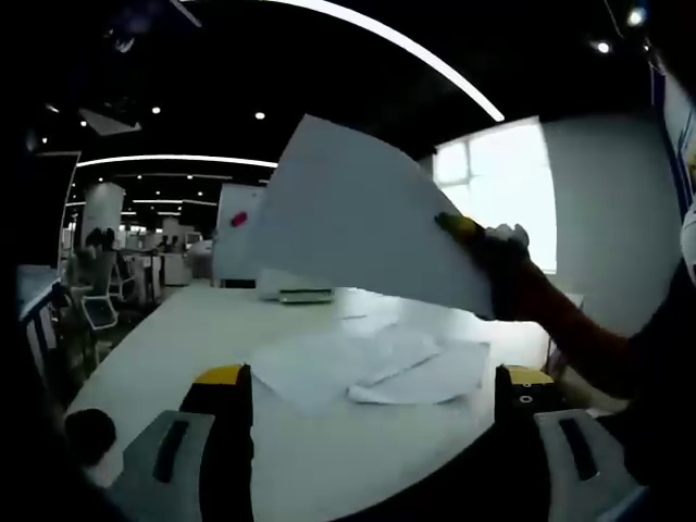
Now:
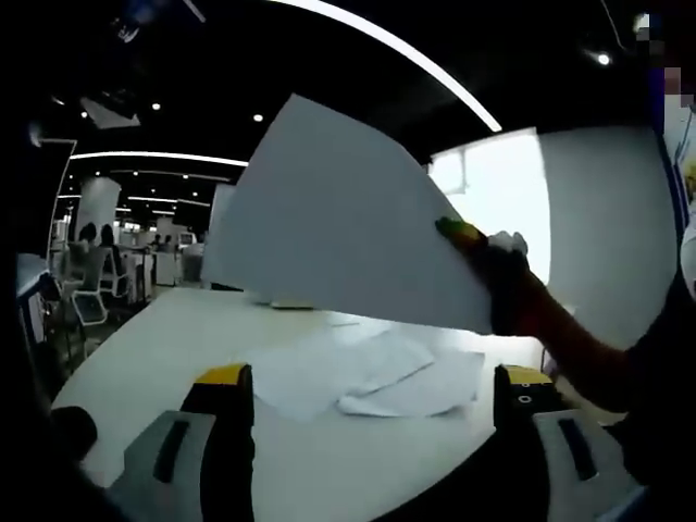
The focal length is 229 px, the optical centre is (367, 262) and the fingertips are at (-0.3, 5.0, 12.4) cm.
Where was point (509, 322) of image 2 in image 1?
[509, 308]
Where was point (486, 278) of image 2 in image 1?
[486, 270]
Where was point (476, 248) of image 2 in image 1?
[474, 239]
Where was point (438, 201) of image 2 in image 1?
[437, 199]
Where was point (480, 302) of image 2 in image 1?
[479, 289]
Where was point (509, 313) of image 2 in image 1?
[509, 300]
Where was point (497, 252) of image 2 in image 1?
[494, 242]
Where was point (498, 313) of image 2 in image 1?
[498, 299]
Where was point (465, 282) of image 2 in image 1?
[464, 270]
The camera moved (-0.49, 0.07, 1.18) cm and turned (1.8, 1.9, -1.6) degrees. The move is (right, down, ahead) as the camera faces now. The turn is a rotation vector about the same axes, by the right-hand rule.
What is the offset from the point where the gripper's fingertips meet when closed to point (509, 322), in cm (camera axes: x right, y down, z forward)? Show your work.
Same point in image 1: (509, 308)
Lens distortion: large, but it mostly cancels out here
With the camera's turn undone = (509, 308) rotated by (-1.8, -1.9, 1.6) degrees = (498, 318)
Parallax in x = 498 - 509 = -11 px
Pixels from centre = 498 - 367 = 131 px
Depth = (focal length * move right - pixels from centre * move ahead) / parallax = (229 * (-0.49) - 131 * 1.18) / (-11) = (-112.21 - 154.58) / (-11) = -266.79 / (-11) = 24.3 cm
Right of the camera ~ 18.1 cm
Down from the camera ~ 7.6 cm
From the fingertips = (right, down, depth) - fingertips = (18.1, 7.6, 24.3) - (-0.3, 5.0, 12.4) = (18.4, 2.6, 11.9) cm
Would closing now pinch that exact spot? no
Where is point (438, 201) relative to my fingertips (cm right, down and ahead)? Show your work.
Same point in image 1: (437, 199)
Lens distortion: small
With the camera's turn undone = (437, 199) rotated by (-1.8, -1.9, 1.6) degrees = (430, 209)
Parallax in x = 430 - 438 = -8 px, too small to triangulate
Depth by eye ~ 25.9 cm
Right of the camera ~ 8.6 cm
Down from the camera ~ -7.3 cm
From the fingertips = (right, down, depth) - fingertips = (8.6, -7.3, 25.9) - (-0.3, 5.0, 12.4) = (8.9, -12.3, 13.5) cm
Would closing now pinch that exact spot? no
